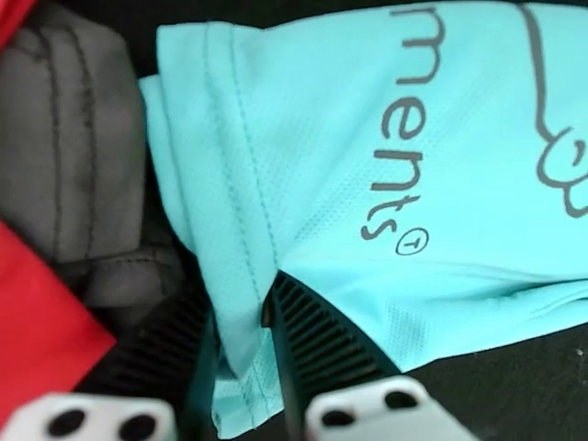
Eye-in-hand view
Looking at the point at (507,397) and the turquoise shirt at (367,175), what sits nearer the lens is the turquoise shirt at (367,175).
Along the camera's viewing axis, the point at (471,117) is 12.7 cm out.
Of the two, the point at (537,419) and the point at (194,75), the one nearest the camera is the point at (194,75).
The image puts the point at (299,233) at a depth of 12.8 cm.
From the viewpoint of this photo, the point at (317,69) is 11.9 cm away.
